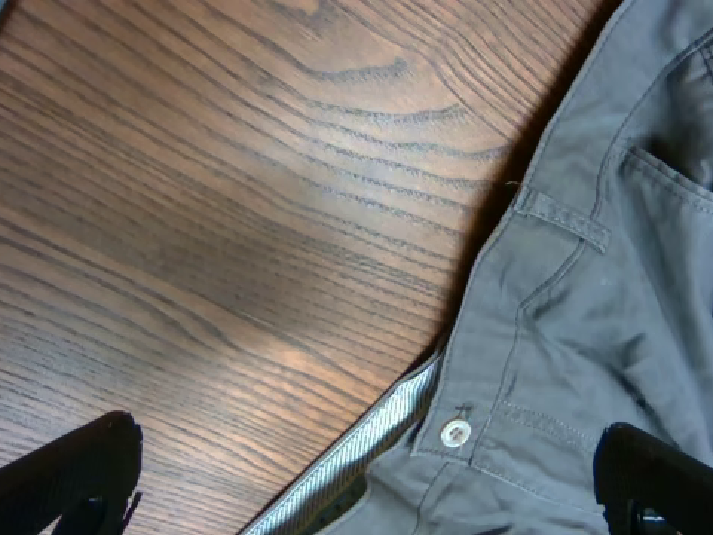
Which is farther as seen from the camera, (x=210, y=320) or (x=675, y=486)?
(x=210, y=320)

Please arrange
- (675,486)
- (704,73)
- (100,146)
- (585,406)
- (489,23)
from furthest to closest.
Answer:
(585,406), (704,73), (489,23), (100,146), (675,486)

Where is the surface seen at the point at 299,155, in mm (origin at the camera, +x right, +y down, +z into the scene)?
(-22, -44, 189)

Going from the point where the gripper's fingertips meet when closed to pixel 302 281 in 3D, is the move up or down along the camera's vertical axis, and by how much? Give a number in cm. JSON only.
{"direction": "up", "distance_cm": 2.8}

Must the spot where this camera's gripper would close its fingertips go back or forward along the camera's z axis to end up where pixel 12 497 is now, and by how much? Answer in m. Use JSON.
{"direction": "back", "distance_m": 0.031}

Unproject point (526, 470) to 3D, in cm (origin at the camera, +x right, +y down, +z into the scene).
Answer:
(8.9, 10.6, 24.8)

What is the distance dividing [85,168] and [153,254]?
1.48 inches

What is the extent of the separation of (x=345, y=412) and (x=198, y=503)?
77 millimetres

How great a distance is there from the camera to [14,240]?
6.78 inches

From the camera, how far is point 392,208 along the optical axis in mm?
204

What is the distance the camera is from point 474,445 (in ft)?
0.772

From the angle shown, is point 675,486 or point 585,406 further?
point 585,406

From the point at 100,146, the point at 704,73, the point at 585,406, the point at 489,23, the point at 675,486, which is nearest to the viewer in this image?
the point at 675,486

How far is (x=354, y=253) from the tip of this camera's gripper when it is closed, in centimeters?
11.6

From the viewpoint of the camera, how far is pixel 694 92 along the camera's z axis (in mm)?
218

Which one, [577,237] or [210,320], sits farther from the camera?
[577,237]

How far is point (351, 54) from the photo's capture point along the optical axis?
0.602 feet

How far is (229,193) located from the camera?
186mm

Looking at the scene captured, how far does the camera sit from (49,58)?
0.528 ft

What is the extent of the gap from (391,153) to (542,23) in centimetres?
8.5

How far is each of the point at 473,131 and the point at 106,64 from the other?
0.140 metres

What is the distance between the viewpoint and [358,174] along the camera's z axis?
19.6cm

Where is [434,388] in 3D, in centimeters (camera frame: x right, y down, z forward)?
(3.7, 5.8, 22.8)

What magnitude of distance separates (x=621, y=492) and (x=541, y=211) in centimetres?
14.9

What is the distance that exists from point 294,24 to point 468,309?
13.8cm

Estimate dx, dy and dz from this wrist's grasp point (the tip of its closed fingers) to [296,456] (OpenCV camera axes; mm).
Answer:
(-30, 54, 128)

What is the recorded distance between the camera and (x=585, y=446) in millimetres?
257
